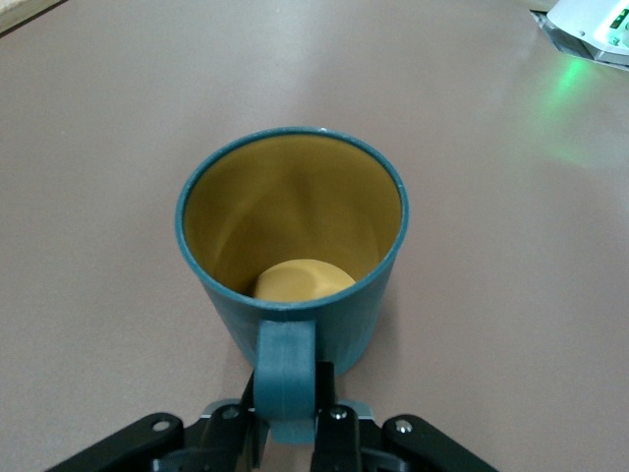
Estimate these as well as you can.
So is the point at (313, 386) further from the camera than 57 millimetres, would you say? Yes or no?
Yes.
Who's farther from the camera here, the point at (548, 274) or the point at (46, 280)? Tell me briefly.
The point at (548, 274), it's more distant.
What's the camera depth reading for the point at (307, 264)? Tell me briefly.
205 millimetres or so.
